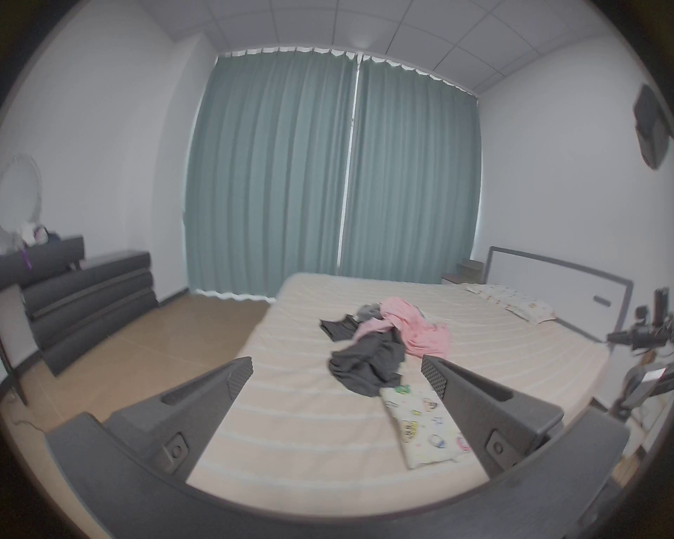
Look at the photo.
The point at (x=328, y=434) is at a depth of 300 millimeters.
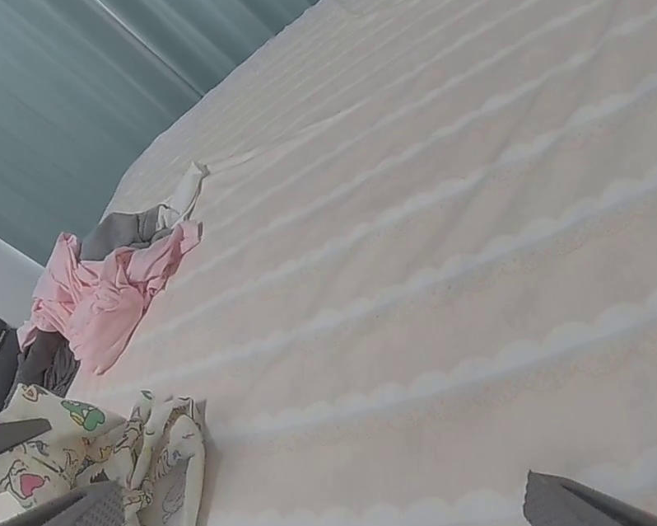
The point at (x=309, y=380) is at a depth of 315 millimeters.
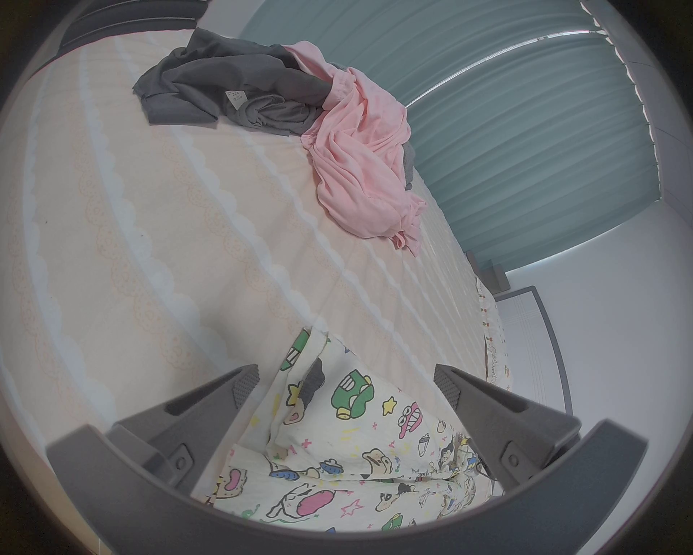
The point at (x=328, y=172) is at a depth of 222 millimeters.
